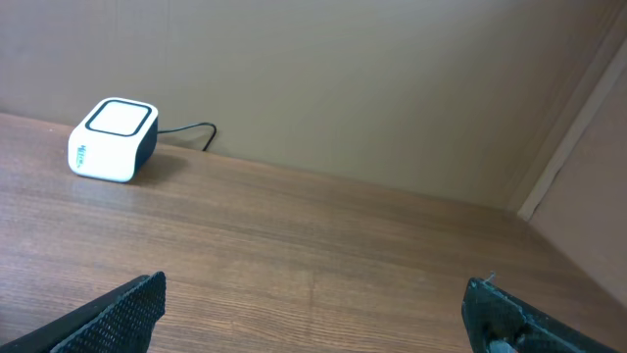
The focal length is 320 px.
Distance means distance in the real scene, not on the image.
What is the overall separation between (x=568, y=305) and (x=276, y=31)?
0.605 meters

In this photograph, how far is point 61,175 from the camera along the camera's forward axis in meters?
0.444

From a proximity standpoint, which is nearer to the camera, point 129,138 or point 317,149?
point 129,138

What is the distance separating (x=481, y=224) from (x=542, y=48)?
1.107ft

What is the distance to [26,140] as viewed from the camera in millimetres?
508

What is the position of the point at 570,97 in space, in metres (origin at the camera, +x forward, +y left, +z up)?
(0.606, -0.501, 0.150)

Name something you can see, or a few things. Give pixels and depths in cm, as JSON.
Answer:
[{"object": "white barcode scanner", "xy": [112, 140], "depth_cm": 44.1}]

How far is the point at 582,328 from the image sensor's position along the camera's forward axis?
0.405 m

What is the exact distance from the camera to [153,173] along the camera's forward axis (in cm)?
50.5

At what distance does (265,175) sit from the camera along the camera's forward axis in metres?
0.588

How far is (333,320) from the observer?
1.068 ft

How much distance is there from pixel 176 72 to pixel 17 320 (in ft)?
1.406

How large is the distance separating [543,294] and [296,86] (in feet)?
1.659

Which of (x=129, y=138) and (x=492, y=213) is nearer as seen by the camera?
(x=129, y=138)

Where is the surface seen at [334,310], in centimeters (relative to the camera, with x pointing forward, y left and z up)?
(33.8, -2.6, -14.3)

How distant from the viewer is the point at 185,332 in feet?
0.906

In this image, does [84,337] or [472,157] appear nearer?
[84,337]

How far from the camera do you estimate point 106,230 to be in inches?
14.45
